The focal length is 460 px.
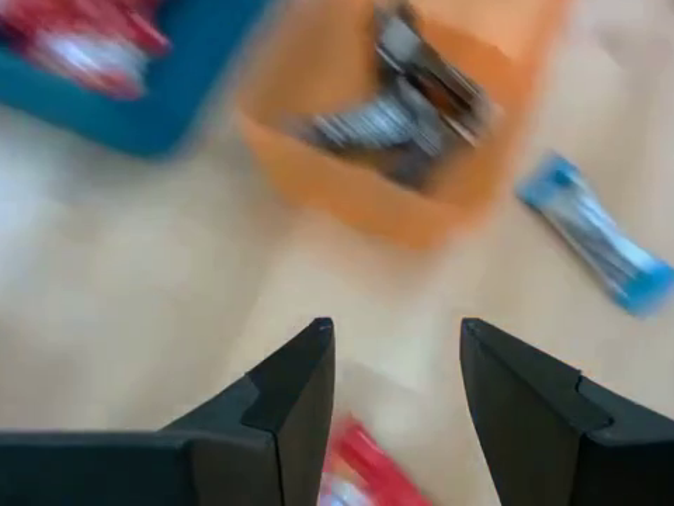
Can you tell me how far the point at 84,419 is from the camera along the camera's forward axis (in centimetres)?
21.0

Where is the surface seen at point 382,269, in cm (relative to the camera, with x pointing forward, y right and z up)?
(24.6, 2.5, -0.9)

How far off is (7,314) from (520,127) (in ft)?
0.944

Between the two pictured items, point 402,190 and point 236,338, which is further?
point 236,338

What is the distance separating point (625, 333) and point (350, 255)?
15.8 cm

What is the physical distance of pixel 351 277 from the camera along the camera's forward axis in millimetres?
243

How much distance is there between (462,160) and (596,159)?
0.090m

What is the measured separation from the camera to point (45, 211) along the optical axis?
9.63 inches

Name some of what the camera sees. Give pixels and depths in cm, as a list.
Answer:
- red candy [368,471]: 20.4 cm

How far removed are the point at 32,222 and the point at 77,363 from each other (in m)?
0.080

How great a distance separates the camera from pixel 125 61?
0.845 ft

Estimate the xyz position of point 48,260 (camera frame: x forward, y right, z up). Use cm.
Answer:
(23.5, -14.5, -0.4)

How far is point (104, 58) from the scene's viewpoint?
0.257m

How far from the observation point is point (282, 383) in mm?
72

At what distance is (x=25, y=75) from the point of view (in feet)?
0.691

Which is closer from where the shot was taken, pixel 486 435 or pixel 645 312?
pixel 486 435

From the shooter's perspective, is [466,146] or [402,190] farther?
[466,146]

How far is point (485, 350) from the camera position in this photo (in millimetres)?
87
